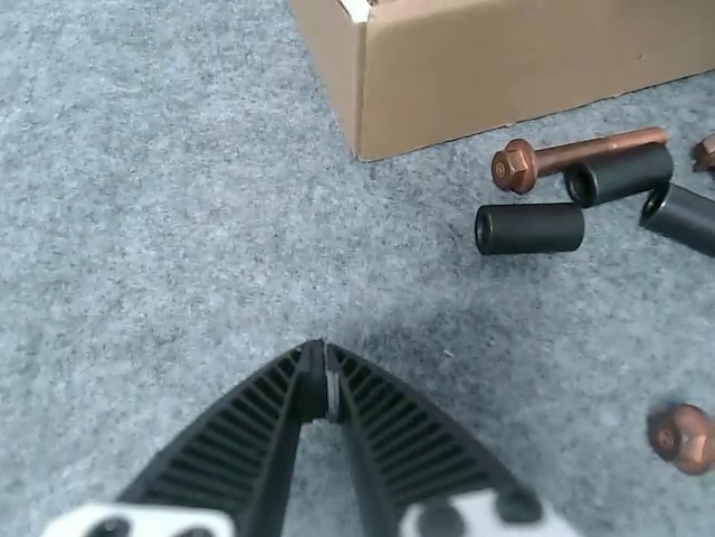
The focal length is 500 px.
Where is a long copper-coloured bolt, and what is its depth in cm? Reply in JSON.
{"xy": [682, 431], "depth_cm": 15.1}
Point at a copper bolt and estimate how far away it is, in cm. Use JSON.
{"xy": [704, 151], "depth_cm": 19.9}
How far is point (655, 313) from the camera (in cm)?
18.2
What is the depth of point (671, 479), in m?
0.160
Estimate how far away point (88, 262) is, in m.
0.182
